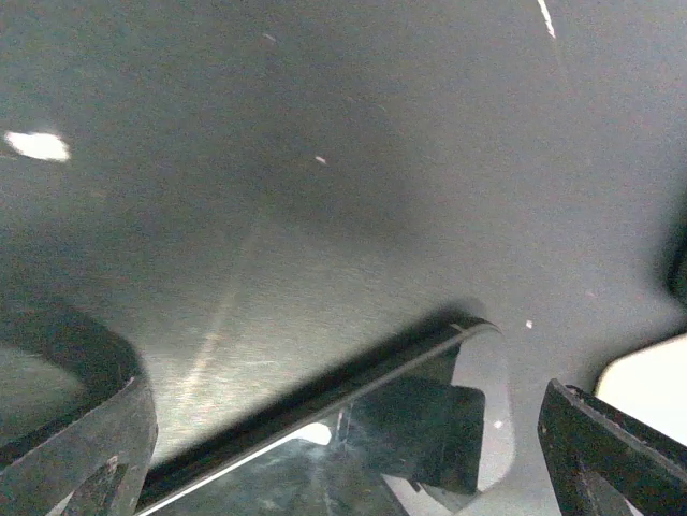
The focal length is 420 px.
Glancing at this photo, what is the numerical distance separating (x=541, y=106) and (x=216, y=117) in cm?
10.1

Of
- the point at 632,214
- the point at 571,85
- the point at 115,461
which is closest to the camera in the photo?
the point at 115,461

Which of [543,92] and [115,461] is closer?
[115,461]

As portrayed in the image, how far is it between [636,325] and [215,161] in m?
0.20

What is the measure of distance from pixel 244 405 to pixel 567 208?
0.418 feet

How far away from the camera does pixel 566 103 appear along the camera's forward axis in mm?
137

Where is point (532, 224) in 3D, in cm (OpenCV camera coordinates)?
(6.5, -1.3, 14.5)

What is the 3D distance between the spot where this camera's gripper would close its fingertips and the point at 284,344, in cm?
2.6

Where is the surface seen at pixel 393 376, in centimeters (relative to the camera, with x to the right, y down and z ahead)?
(1.4, 3.4, 12.4)

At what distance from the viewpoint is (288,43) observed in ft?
0.30

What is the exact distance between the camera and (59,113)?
0.08 m

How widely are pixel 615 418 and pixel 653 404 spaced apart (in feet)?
0.65

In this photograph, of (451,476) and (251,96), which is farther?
(451,476)

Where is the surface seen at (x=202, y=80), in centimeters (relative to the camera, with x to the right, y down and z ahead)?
(-3.0, -3.8, 8.7)

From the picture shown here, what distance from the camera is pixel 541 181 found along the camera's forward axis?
0.463ft

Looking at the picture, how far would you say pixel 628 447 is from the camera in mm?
66

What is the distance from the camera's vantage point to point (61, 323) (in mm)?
87

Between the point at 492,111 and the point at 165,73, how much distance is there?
89 millimetres

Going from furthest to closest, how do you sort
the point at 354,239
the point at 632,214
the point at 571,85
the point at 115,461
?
the point at 632,214 > the point at 571,85 > the point at 354,239 > the point at 115,461

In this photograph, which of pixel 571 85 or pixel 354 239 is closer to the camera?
pixel 354 239

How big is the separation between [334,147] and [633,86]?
0.399 feet

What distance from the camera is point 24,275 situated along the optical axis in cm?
8.1

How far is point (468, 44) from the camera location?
114 mm

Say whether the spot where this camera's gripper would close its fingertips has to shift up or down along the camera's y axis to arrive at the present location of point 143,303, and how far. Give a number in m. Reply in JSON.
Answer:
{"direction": "up", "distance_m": 0.024}

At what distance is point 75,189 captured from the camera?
0.08m

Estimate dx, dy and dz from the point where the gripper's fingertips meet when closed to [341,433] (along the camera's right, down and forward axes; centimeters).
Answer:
(-0.1, 1.6, 2.4)

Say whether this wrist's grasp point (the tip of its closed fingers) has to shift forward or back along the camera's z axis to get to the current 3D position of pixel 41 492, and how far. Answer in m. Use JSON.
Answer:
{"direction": "back", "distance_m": 0.034}
